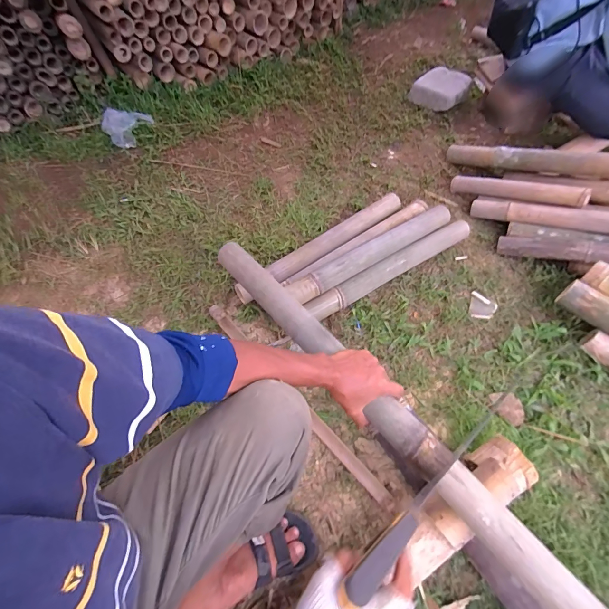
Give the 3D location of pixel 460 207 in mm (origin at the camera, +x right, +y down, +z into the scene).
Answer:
(548, -341, 1186)

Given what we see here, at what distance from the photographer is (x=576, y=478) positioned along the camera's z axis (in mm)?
726

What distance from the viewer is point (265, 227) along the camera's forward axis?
111.8 cm

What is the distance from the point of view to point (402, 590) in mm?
342

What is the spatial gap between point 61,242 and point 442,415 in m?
1.217

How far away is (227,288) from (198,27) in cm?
135.3

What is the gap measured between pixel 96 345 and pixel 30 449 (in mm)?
90

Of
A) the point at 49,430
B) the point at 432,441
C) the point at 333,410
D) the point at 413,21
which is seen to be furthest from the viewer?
the point at 413,21

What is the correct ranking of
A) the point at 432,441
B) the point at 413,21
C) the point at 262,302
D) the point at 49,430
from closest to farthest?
the point at 49,430
the point at 432,441
the point at 262,302
the point at 413,21

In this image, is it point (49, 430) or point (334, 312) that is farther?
point (334, 312)

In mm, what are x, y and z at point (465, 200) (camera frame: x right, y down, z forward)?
(579, -376, 1217)

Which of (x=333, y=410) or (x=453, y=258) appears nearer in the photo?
(x=333, y=410)

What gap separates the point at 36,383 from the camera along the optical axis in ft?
0.666

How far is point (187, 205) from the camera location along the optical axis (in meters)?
1.185

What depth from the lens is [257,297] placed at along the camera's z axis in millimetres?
739

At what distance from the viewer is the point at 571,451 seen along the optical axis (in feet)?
2.428

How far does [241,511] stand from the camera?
1.344ft

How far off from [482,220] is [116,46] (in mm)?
1618

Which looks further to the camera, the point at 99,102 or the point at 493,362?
the point at 99,102

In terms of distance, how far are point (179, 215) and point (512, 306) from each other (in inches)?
42.68

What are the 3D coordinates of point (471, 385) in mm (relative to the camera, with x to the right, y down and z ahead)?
(406, 196, 819)

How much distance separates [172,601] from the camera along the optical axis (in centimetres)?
41.0

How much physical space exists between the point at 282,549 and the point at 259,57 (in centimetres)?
200.9
